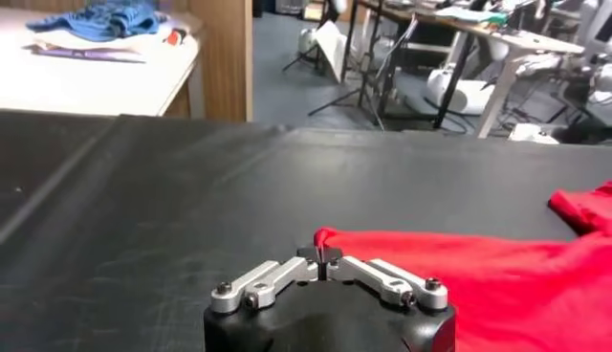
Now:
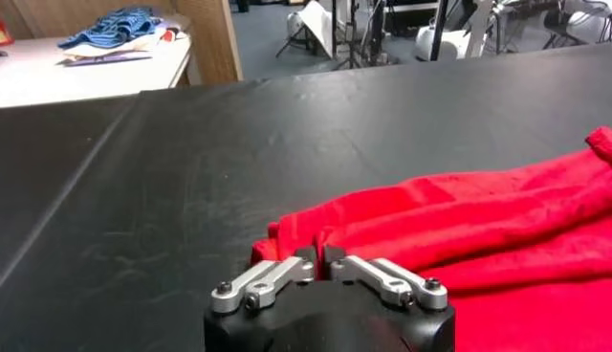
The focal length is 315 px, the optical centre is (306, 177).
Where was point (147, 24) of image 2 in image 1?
[149, 21]
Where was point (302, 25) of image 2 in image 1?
[315, 44]
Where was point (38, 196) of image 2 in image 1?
out of view
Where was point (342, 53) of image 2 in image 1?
[352, 80]
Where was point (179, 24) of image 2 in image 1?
[188, 26]
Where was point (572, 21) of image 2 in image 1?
[597, 99]
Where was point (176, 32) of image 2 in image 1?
[183, 34]
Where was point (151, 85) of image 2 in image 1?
[138, 103]
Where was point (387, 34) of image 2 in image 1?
[398, 69]
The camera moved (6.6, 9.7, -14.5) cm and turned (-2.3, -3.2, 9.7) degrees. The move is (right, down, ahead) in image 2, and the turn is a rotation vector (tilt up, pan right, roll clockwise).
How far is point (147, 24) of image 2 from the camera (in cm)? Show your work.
In image 1: (149, 21)
Lens distortion: small
Without the rotation = (149, 21) rotated by (2.3, 3.2, -9.7) degrees = (143, 37)
Parallax in y = 37 − 24 = 13 px
Pixels from centre = 37 − 177 = -140 px
Depth = (focal length × move down − pixels from centre × move ahead) / parallax = (315 × 9.7 − (-140) × (-14.5)) / 13 = (3055.5 − 2030) / 13 = 1025.5 / 13 = 78.9 cm
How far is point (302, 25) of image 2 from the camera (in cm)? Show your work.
In image 1: (315, 44)
Lens distortion: small
Without the rotation = (315, 44) rotated by (2.3, 3.2, -9.7) degrees = (309, 28)
Parallax in x = 309 − 302 = 7 px, too small to triangulate
Depth ≈ 338.6 cm
